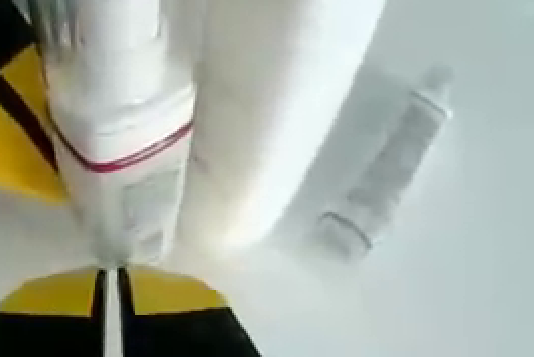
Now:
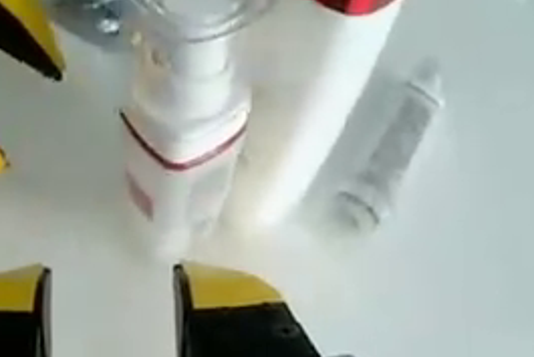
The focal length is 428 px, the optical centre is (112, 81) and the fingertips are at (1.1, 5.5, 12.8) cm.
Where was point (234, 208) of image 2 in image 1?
[196, 227]
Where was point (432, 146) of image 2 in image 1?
[436, 162]
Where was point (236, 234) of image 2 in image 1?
[203, 258]
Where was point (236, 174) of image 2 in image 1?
[191, 183]
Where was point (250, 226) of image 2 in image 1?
[220, 249]
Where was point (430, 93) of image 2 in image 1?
[437, 103]
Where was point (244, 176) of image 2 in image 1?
[205, 187]
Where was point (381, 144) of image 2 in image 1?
[378, 159]
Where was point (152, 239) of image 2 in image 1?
[86, 254]
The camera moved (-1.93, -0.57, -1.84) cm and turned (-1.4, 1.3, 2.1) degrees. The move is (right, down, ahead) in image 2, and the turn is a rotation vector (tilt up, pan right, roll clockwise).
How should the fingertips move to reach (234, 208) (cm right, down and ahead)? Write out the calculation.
Same point in image 1: (196, 227)
Lens distortion: small
With the camera's turn undone = (196, 227) rotated by (1.4, -1.3, -2.1) degrees = (190, 212)
Shift in x = 190 − 234 = -44 px
Pixels from centre = 190 − 112 = 78 px
Depth = (focal length × move right − pixels from centre × move ahead) / shift = (428 × (-1.93) − 78 × (-1.84)) / (-44) = (-826.04 − (-143.52)) / (-44) = -682.52 / (-44) = 15.5 cm
Right of the camera ≈ 4.7 cm
Down from the camera ≈ 4.9 cm
From the fingertips = (right, down, depth) − fingertips = (4.7, 4.9, 15.5) − (1.1, 5.5, 12.8) = (3.6, -0.6, 2.7) cm
Between the fingers? no
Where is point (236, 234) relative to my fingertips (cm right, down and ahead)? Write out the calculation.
Same point in image 1: (203, 258)
Lens distortion: too large to triangulate
Estimated depth ≈ 17.1 cm
Right of the camera ≈ 5.4 cm
Down from the camera ≈ 6.6 cm
From the fingertips = (right, down, depth) − fingertips = (5.4, 6.6, 17.1) − (1.1, 5.5, 12.8) = (4.3, 1.1, 4.3) cm
Between the fingers? no
